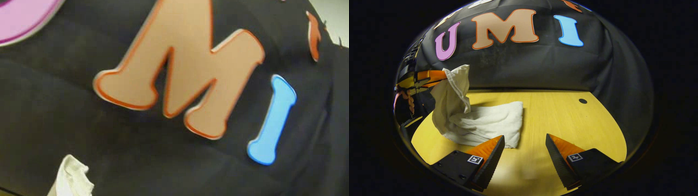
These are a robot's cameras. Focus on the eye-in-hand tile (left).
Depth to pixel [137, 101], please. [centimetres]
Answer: 32.8 centimetres
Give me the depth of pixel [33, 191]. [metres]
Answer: 0.302 metres
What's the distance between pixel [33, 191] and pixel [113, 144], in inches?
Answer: 7.7 inches
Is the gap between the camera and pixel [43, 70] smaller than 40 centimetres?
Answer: yes
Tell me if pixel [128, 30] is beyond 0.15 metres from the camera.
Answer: yes
